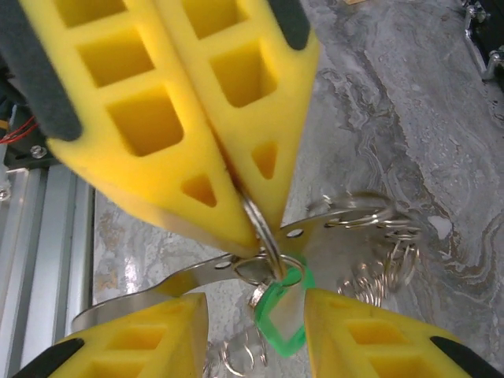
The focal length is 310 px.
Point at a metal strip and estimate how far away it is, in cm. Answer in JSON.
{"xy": [46, 324], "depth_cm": 22.8}
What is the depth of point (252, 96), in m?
0.065
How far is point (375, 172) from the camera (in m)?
0.293
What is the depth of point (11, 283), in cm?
24.5
